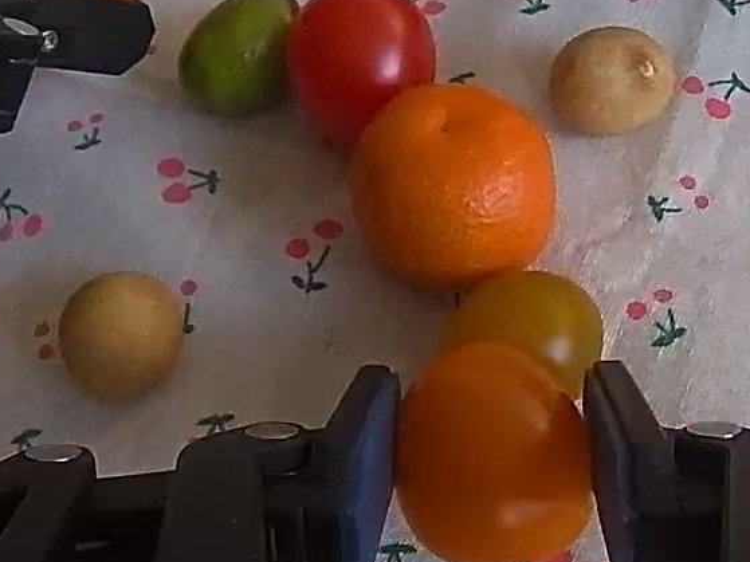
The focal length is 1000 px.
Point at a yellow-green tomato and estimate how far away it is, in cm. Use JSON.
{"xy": [529, 314], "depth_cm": 18.5}
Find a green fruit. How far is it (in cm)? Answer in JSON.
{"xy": [236, 52], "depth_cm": 23.8}
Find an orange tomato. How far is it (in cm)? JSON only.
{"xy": [491, 455], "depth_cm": 12.9}
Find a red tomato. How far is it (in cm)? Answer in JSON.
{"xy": [361, 59], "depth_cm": 22.4}
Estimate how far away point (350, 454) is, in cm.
10.4
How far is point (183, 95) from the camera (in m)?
0.26
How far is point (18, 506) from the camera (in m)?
0.08
